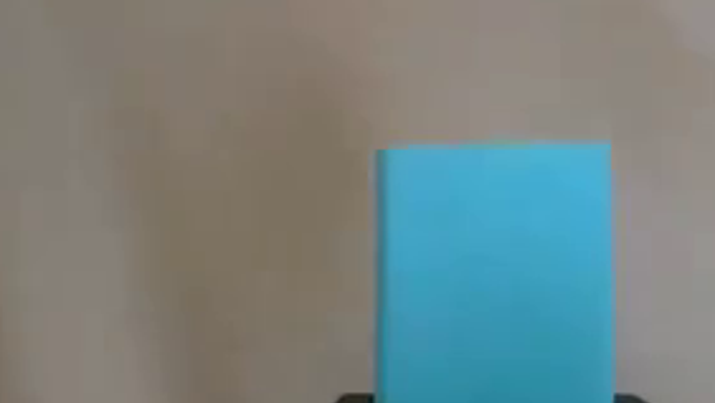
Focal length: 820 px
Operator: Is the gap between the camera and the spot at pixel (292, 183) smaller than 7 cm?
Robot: No
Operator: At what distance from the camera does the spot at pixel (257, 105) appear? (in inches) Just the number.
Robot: 6.7
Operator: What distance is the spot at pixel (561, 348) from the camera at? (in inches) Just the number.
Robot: 3.8
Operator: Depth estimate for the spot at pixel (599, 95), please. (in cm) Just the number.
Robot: 15.4
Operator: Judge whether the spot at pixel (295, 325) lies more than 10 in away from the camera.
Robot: No
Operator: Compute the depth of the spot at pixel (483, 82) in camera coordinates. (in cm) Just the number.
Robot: 16.1
